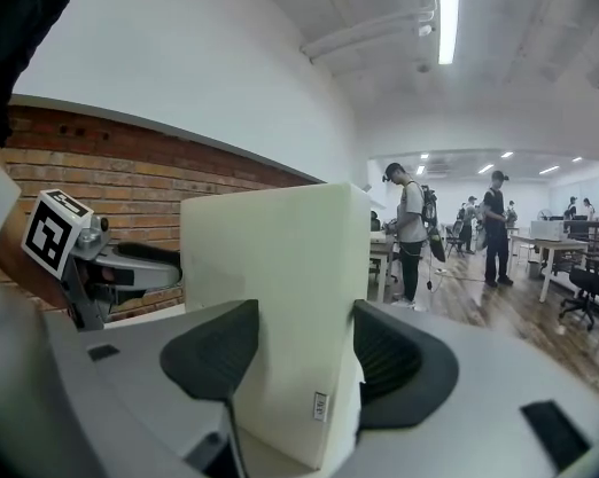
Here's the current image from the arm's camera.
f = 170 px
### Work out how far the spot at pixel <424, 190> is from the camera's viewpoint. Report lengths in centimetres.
160.3 centimetres, roughly.

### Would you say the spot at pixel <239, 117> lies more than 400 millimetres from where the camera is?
Yes

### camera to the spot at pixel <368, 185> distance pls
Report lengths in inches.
The spot at pixel <368, 185> sits about 109.8 inches away.

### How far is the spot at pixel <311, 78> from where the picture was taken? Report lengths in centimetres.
About 135.3 centimetres from the camera.

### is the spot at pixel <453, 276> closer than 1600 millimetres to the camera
No

